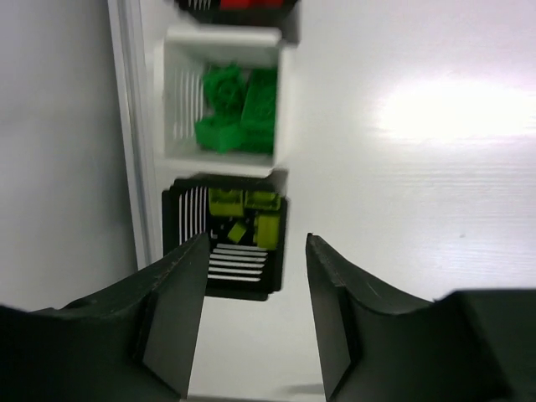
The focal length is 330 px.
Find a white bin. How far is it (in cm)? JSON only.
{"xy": [190, 48], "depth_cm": 21.8}
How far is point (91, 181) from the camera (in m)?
0.354
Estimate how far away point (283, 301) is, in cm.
34.7
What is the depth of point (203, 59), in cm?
26.0
